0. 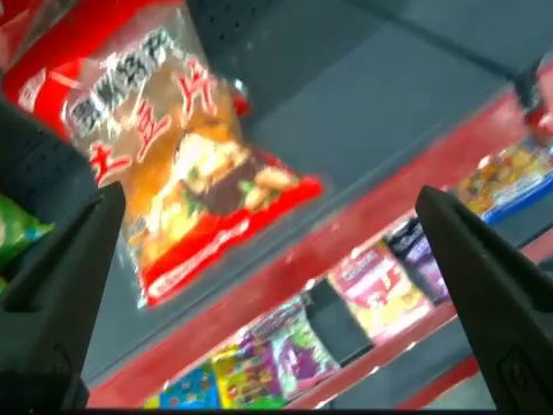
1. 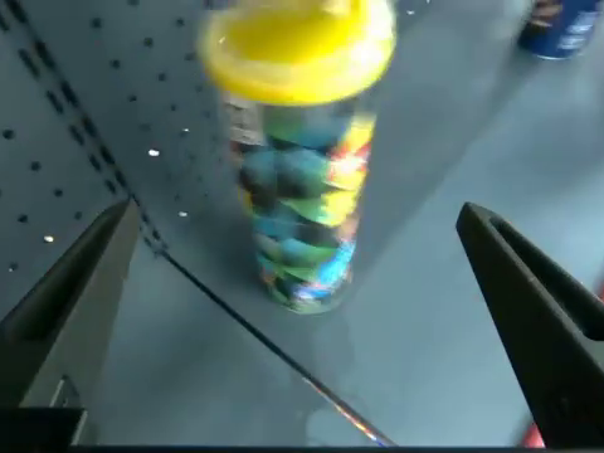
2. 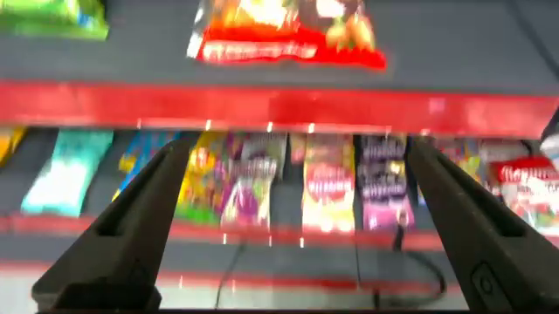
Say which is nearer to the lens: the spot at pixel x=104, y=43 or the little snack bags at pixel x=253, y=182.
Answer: spot at pixel x=104, y=43
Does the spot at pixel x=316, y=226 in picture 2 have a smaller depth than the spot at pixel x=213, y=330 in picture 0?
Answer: No
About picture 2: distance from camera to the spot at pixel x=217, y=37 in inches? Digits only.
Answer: 10.3
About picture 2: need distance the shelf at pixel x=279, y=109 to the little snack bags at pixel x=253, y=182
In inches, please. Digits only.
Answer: 15.2
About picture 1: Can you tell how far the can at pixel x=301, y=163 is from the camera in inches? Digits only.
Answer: 7.1
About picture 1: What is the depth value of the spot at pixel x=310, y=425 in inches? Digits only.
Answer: 10.6
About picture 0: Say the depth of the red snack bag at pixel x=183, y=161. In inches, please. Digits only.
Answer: 11.3
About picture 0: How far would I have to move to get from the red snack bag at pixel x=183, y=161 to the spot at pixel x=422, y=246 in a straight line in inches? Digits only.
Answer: 19.6
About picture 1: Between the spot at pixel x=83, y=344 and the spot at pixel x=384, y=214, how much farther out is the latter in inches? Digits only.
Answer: 10.8
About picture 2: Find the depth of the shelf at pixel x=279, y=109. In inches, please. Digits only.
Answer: 10.2
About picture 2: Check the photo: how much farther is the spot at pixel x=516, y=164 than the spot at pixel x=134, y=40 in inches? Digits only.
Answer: 13.7
